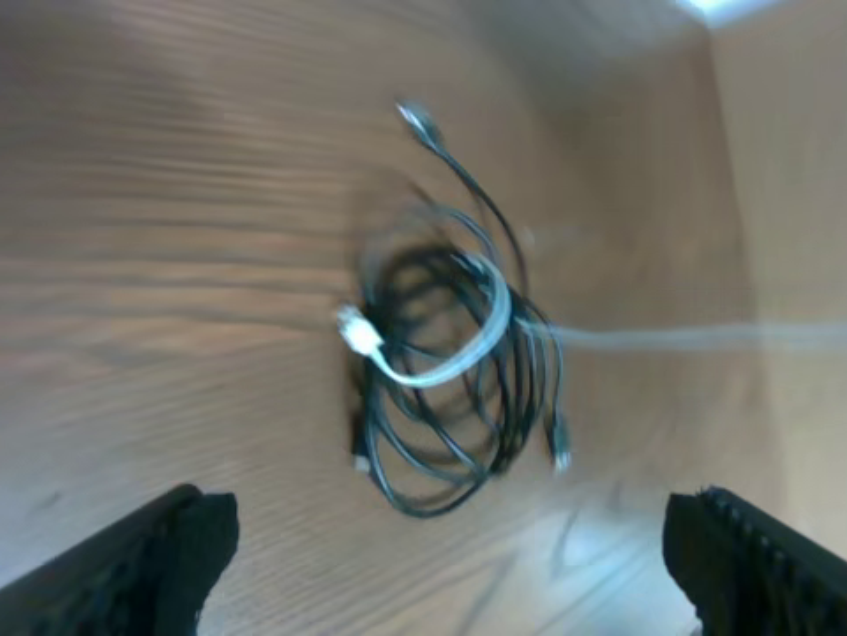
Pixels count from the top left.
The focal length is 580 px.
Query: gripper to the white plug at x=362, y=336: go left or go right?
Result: left
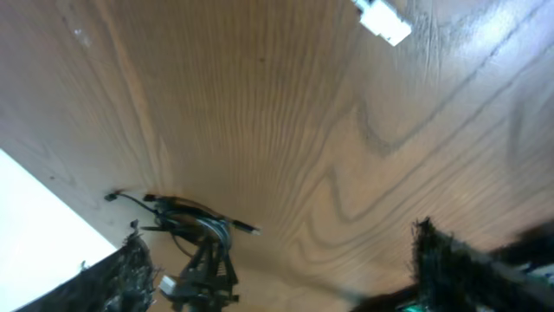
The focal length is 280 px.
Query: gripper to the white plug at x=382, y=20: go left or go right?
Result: right
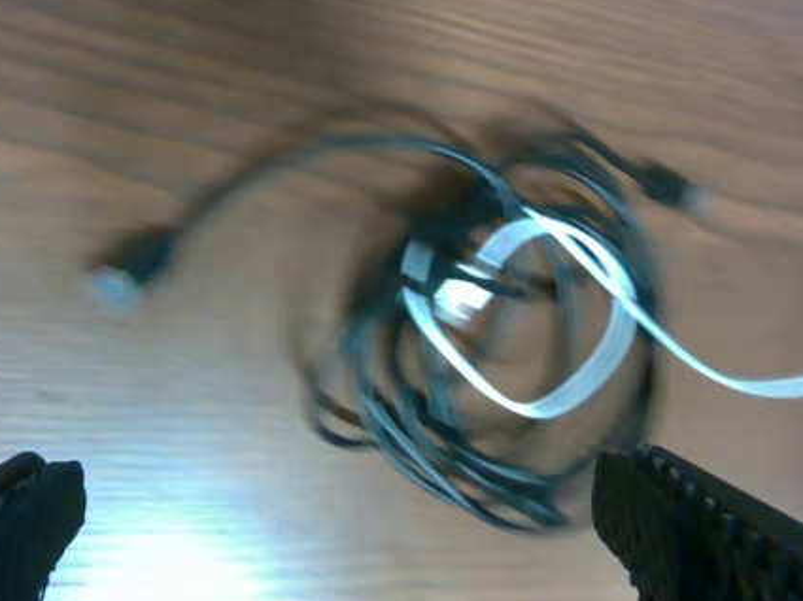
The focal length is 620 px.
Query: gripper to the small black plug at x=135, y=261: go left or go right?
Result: left
